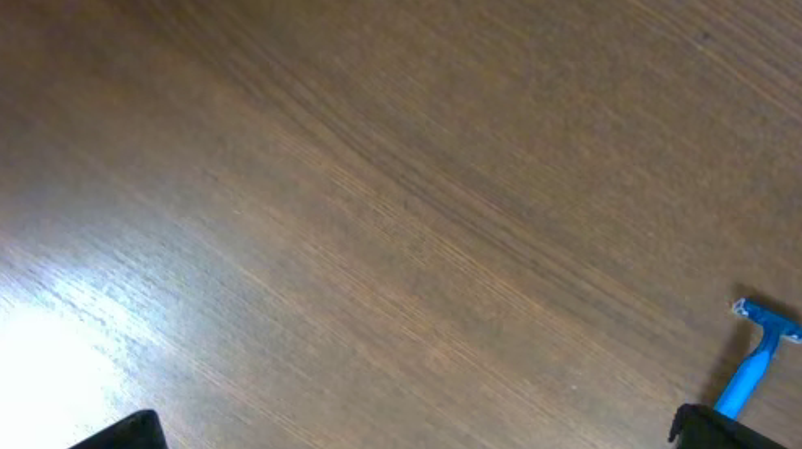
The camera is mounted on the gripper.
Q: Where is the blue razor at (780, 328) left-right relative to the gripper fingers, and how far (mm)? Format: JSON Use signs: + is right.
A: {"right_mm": 208}
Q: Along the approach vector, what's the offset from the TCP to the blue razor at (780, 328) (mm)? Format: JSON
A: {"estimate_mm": 186}
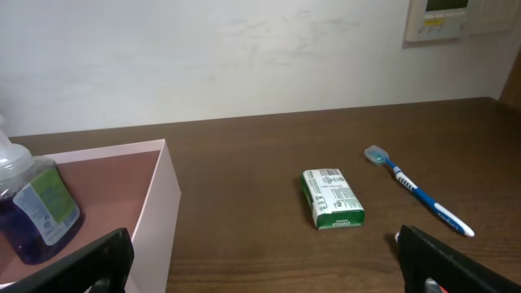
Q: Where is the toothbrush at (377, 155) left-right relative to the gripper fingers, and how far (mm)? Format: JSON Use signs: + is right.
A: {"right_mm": 188}
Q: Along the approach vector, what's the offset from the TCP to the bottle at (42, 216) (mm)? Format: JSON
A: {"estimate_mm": 157}
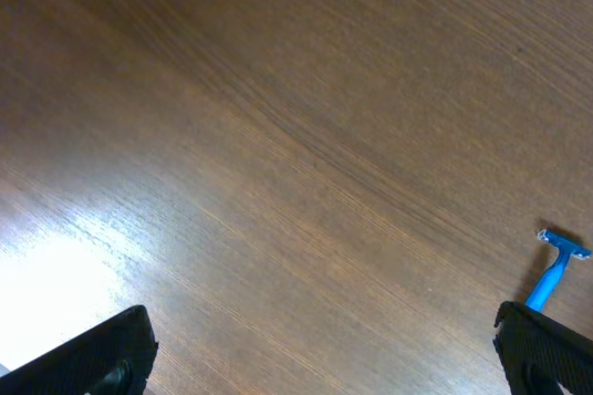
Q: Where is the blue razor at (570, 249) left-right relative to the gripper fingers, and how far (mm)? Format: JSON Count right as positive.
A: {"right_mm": 208}
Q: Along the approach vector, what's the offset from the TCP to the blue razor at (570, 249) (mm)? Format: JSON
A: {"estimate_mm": 186}
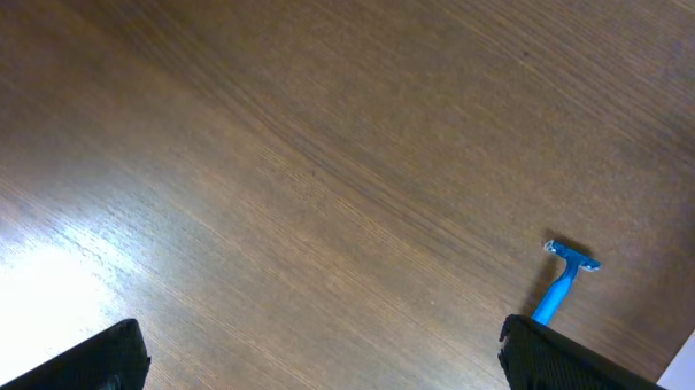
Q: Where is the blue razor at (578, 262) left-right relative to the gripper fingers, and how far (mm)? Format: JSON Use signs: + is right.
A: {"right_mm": 208}
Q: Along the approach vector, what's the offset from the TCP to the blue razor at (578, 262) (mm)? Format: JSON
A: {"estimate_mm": 185}
